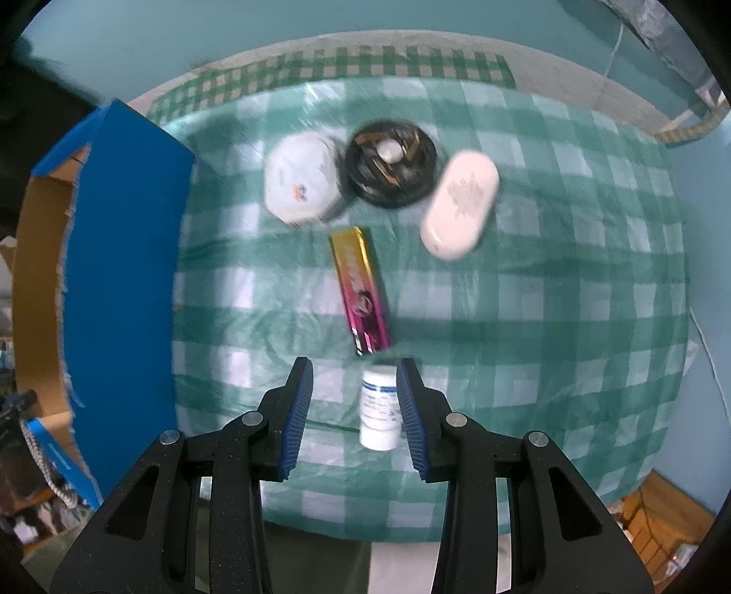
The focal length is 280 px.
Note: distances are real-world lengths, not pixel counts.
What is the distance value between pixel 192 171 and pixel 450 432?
0.266 meters

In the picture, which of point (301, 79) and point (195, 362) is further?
point (301, 79)

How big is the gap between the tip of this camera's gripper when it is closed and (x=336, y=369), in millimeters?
55

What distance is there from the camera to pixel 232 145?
201mm

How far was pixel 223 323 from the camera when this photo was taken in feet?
0.640

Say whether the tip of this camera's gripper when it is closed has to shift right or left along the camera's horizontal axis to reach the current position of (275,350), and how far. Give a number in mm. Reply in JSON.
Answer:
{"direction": "left", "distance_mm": 55}

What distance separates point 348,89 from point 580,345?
268mm

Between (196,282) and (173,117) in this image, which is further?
(173,117)

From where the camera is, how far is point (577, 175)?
0.156m

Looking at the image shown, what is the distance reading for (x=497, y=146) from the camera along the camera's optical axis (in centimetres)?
16.9

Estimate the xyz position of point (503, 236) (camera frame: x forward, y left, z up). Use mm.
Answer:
(167, -101, 40)

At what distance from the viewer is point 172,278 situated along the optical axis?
0.202 m

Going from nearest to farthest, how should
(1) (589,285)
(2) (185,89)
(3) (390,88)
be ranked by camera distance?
1. (1) (589,285)
2. (3) (390,88)
3. (2) (185,89)

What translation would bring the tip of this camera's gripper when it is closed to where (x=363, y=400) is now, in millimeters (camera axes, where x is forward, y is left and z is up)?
(30, -5, -26)

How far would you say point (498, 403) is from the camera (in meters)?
0.164

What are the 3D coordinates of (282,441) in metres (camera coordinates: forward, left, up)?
(0.068, 0.019, -0.040)

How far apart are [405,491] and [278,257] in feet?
0.642

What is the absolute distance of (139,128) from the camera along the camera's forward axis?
131 millimetres

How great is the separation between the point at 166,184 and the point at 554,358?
12.63 inches

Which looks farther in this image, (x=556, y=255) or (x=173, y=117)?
(x=173, y=117)

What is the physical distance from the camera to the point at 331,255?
0.606ft

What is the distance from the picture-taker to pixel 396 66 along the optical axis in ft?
1.685

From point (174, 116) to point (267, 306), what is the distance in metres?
0.885

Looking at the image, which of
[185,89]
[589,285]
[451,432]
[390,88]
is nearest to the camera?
[451,432]

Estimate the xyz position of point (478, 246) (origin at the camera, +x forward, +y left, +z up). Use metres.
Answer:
(0.170, -0.082, 0.033)

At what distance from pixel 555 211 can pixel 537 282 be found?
0.056 m

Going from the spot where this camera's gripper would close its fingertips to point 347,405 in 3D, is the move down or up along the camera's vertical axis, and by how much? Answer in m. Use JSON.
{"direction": "down", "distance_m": 0.037}
